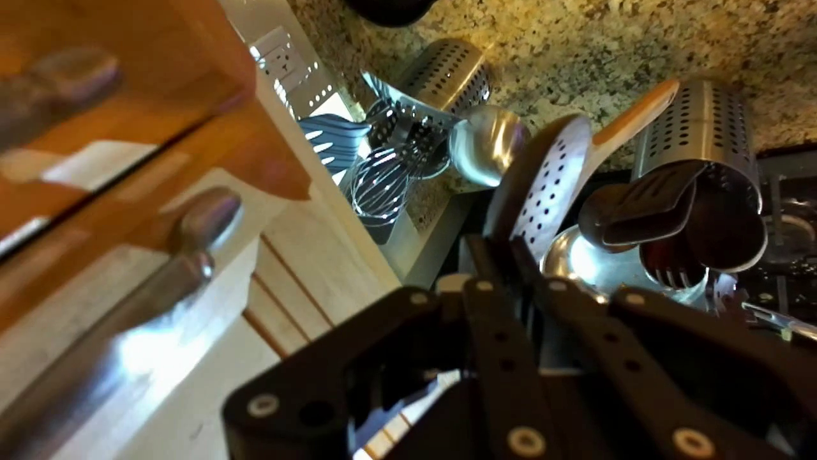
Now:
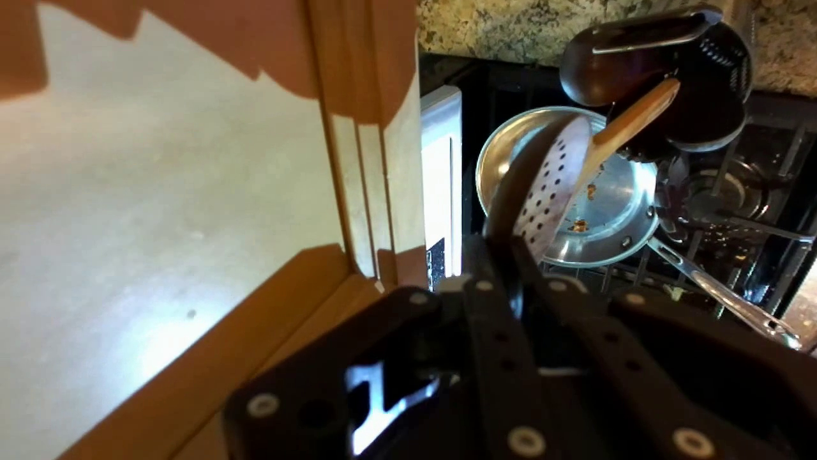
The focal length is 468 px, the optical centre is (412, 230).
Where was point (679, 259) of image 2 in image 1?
[770, 314]
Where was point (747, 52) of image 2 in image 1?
[743, 173]
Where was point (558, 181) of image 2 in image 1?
moved
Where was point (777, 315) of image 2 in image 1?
out of view
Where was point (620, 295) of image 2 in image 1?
on the gripper
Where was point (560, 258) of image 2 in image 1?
hidden
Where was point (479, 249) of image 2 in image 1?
on the gripper
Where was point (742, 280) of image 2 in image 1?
out of view
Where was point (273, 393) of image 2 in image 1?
on the gripper
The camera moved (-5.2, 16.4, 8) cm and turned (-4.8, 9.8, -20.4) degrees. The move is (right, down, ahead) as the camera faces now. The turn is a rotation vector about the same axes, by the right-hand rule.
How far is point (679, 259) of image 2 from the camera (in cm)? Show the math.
Same point in image 1: (770, 314)
Lens distortion: small
Corrected for the turn = (770, 314) rotated by (4.8, -9.8, 20.4) degrees = (615, 361)
Shift in y = 361 − 259 = 102 px
Pixels from centre = 361 − 230 = 131 px
Depth = (focal length × move down − pixels from centre × move ahead) ÷ shift = (468 × 16.4 − 131 × 8) ÷ 102 = (7675.2 − 1048) ÷ 102 = 6627.2 ÷ 102 = 65.0 cm
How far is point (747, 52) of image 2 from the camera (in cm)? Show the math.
Same point in image 1: (743, 173)
Lens distortion: small
Corrected for the turn = (743, 173) rotated by (4.8, -9.8, 20.4) degrees = (643, 236)
Shift in y = 236 − 52 = 184 px
Pixels from centre = 236 − 230 = 6 px
Depth = (focal length × move down − pixels from centre × move ahead) ÷ shift = (468 × 16.4 − 6 × 8) ÷ 184 = (7675.2 − 48) ÷ 184 = 7627.2 ÷ 184 = 41.5 cm
